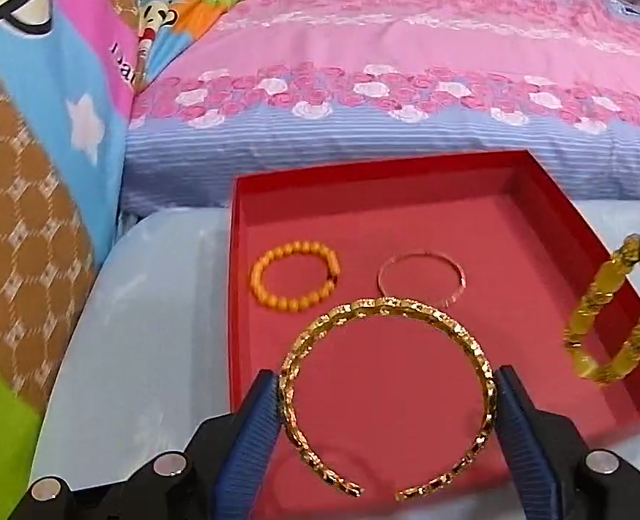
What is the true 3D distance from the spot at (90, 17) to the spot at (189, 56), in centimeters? Approx. 20 centimeters.
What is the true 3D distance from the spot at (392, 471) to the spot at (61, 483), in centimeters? Approx. 19 centimeters.
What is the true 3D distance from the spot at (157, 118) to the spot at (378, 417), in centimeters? Approx. 36 centimeters.
